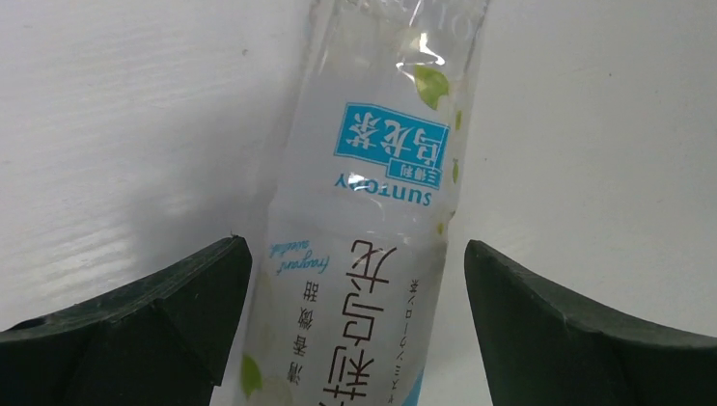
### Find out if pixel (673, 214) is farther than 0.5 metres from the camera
no

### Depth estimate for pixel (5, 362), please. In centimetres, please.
I'd estimate 5.2 centimetres.

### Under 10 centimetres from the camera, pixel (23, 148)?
no

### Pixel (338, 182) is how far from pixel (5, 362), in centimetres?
Straight line: 8.8 centimetres.

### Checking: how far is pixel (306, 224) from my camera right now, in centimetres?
Approximately 12.7 centimetres.

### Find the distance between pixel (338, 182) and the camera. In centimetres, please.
Roughly 12.7 centimetres from the viewpoint.

